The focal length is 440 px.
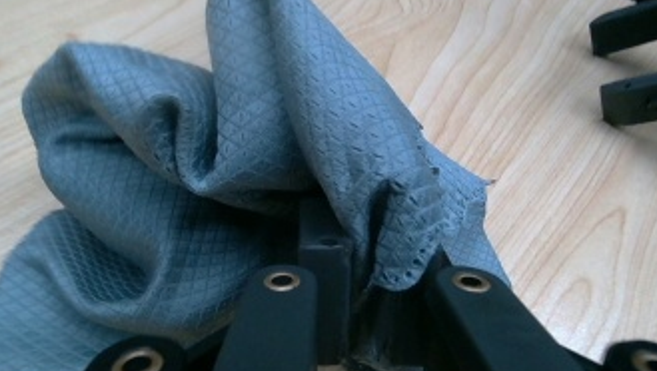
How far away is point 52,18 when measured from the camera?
19.1cm

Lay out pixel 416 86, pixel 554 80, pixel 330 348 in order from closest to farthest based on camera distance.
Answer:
pixel 330 348, pixel 416 86, pixel 554 80

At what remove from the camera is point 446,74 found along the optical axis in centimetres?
23.0

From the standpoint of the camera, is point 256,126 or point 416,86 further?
point 416,86

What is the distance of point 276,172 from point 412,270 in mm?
33

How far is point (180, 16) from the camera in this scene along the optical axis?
212mm

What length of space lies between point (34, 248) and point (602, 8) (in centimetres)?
37.7

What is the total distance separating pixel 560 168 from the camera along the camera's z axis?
0.671ft

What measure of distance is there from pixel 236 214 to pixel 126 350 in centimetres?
5.1

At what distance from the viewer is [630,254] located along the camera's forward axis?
18.2 cm

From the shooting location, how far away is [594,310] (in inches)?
6.34

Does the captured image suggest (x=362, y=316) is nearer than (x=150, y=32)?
Yes

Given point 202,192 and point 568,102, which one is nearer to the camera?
point 202,192

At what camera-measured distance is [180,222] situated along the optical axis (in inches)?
3.81

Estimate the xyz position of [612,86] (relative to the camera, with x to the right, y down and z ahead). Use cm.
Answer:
(14.1, -4.9, 22.2)

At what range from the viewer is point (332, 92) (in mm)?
83

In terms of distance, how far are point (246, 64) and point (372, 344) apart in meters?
0.063

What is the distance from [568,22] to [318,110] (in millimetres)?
286

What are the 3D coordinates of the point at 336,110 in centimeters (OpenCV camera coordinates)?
(0.1, -1.4, 8.2)

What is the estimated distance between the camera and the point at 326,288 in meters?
0.078

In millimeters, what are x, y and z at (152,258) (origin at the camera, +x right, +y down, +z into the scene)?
(-40, 16, 95)

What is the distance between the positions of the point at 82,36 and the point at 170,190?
5.33 inches

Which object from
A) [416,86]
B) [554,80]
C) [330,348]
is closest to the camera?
[330,348]
